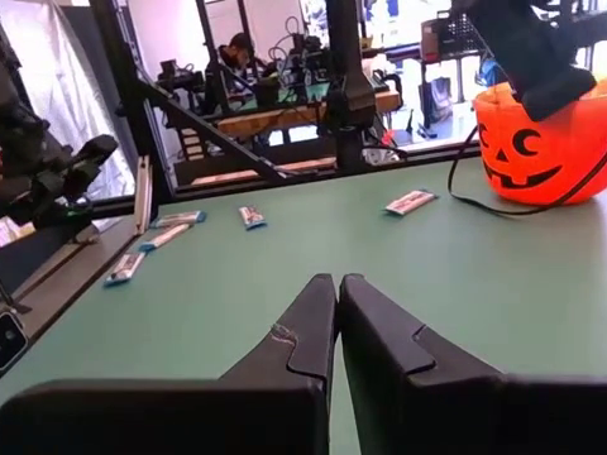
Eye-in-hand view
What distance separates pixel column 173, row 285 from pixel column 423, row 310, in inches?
approximately 11.6 in
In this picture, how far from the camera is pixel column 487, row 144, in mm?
approximately 526 mm
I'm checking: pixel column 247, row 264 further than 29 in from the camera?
no
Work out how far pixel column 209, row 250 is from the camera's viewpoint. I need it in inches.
approximately 22.8 in
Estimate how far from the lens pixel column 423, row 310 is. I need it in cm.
approximately 37.2 cm
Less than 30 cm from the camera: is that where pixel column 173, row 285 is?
no
